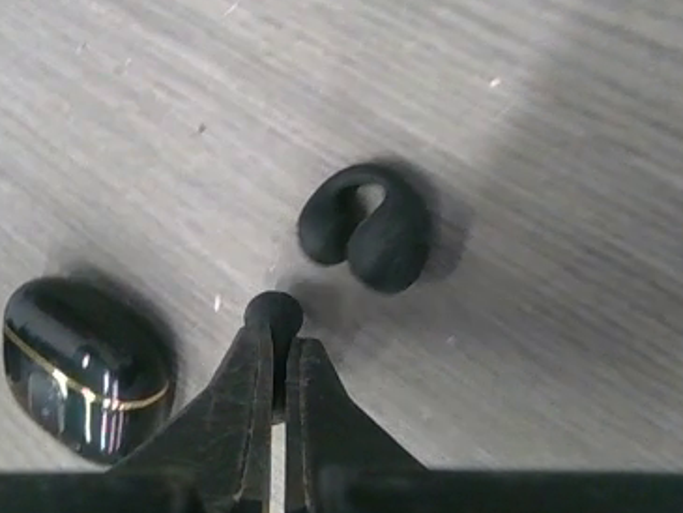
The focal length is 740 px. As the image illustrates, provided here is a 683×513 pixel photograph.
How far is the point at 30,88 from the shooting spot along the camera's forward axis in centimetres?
19.1

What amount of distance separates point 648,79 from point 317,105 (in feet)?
0.197

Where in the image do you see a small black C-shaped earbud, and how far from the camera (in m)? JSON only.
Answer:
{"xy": [367, 231], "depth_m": 0.130}

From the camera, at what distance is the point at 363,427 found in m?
0.094

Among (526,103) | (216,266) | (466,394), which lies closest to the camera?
(526,103)

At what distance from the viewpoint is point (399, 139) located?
0.137 meters

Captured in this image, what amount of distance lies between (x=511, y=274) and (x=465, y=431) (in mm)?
35

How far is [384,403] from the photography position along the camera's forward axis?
0.156m

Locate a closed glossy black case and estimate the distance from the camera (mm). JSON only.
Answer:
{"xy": [88, 345], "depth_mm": 177}

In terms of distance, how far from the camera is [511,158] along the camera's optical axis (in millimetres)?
126

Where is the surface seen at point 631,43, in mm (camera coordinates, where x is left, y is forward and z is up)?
(-43, 112, 32)

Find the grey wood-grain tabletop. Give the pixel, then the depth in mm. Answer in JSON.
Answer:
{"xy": [629, 6], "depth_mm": 111}

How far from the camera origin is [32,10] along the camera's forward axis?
0.595 ft

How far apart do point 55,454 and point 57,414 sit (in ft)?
0.197

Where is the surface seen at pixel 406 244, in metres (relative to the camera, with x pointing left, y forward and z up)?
(-0.011, 0.131, 0.002)

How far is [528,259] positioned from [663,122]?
0.102 feet

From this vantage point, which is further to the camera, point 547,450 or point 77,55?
point 77,55

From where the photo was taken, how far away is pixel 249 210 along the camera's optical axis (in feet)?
0.528

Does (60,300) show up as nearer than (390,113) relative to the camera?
No

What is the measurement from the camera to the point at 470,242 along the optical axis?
0.442 ft
